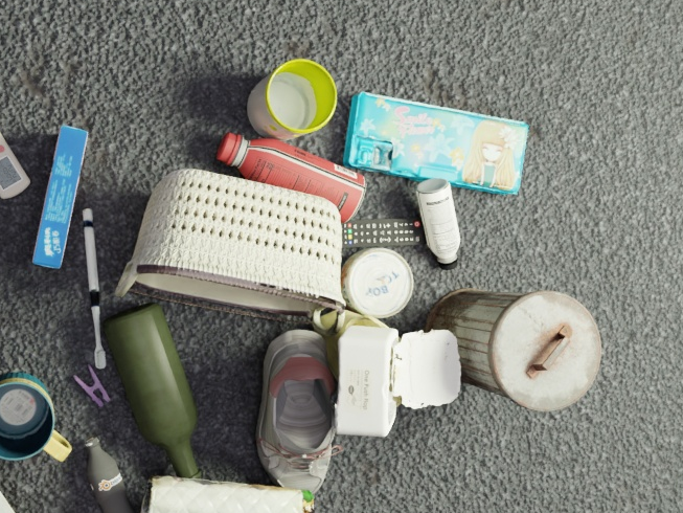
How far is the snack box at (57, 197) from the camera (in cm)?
106.9
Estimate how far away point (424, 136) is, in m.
1.17
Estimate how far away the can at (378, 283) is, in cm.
117.0
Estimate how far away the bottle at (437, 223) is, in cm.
117.6
